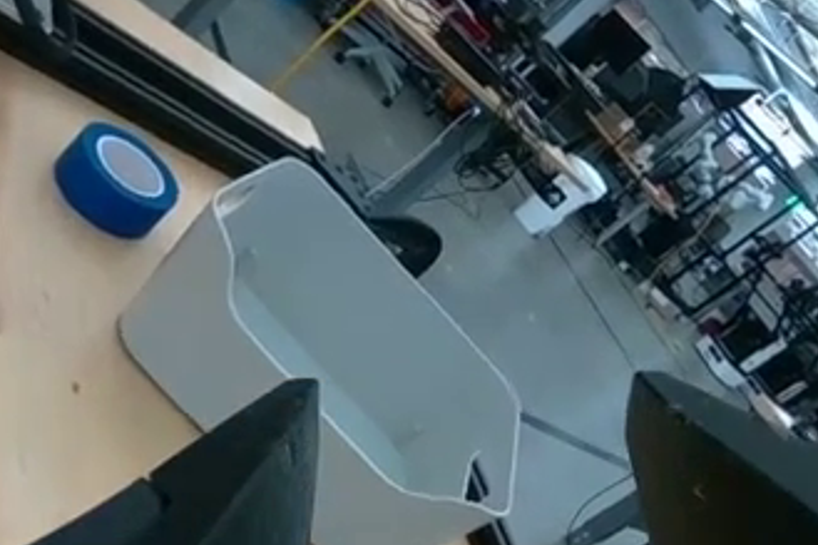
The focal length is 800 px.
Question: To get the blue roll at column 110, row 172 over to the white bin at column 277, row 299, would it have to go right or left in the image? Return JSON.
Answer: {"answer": "right"}

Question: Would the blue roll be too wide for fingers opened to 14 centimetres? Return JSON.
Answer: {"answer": false}

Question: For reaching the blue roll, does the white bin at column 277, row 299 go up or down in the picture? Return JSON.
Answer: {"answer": "up"}

